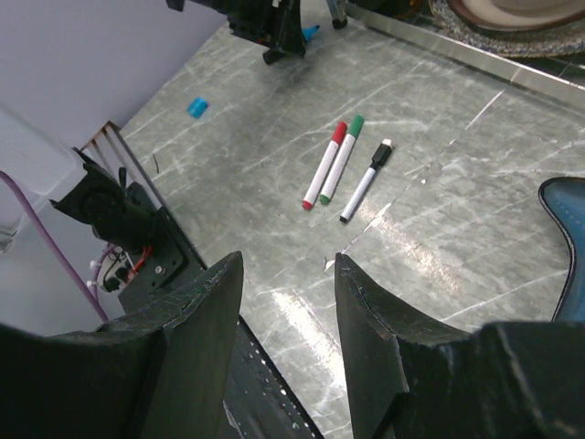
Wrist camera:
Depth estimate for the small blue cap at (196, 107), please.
Around 0.593 meters.

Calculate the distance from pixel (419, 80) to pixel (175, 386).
Around 0.463 meters.

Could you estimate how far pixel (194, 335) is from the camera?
Around 0.085 meters.

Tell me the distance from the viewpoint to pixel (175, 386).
Around 0.073 meters.

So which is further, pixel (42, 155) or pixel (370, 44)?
Pixel (370, 44).

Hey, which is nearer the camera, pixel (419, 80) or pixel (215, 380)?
Pixel (215, 380).

